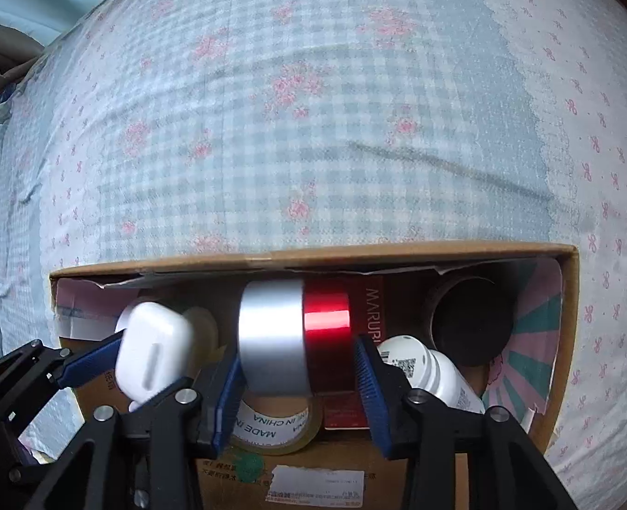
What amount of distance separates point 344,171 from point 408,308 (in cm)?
10.7

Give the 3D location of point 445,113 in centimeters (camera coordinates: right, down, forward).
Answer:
(10.0, -10.7, 17.9)

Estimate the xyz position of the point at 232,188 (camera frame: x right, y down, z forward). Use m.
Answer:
(-0.063, -0.053, 0.214)

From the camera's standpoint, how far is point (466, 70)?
0.564ft

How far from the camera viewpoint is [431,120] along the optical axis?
7.17 inches

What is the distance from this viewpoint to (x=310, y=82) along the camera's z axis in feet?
0.651

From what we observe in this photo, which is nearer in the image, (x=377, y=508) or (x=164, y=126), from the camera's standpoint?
(x=377, y=508)

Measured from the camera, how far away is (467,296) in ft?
0.485

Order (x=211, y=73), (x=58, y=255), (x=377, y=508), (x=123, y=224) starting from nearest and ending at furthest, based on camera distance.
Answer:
(x=377, y=508) → (x=211, y=73) → (x=123, y=224) → (x=58, y=255)

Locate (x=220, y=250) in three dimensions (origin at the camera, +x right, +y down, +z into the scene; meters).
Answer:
(-0.074, -0.004, 0.219)

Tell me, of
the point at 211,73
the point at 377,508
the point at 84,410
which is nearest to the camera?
the point at 377,508

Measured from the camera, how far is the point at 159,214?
0.756 feet

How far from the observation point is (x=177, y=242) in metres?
0.227

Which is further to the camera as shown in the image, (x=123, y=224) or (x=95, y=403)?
(x=123, y=224)

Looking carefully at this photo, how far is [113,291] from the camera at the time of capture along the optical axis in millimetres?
196

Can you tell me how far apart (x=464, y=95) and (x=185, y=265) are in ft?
0.742

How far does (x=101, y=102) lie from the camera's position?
0.811 feet

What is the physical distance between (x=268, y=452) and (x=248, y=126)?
258 millimetres

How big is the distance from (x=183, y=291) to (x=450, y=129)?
0.803ft

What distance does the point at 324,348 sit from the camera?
0.325 ft

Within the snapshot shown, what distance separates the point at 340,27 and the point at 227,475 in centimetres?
37.8

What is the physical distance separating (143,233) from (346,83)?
22.3 centimetres

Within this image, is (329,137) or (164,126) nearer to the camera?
(329,137)
